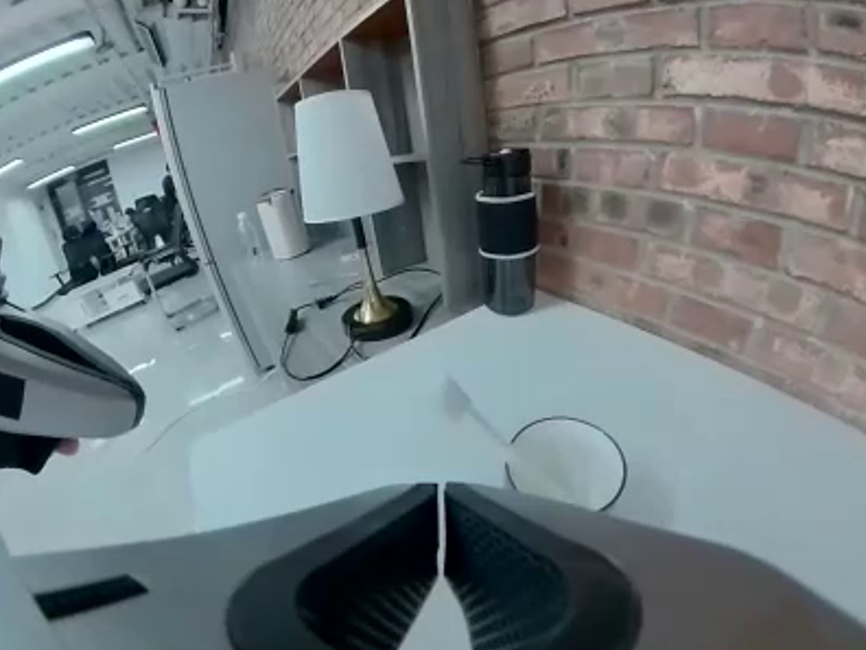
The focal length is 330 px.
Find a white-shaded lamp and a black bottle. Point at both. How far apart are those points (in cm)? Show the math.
White-shaded lamp: pixel (348, 178), depth ≈ 42.1 cm
Black bottle: pixel (508, 233), depth ≈ 45.2 cm
Difference across the image ≈ 23.1 cm
Depth difference = 45.2 - 42.1 = 3.1 cm
Total distance = √(difference across the image² + depth difference²) = √(23.1² + 3.1²) = 23.3 cm
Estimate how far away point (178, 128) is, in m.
1.044
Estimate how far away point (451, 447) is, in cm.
32.5
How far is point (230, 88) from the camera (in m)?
1.095
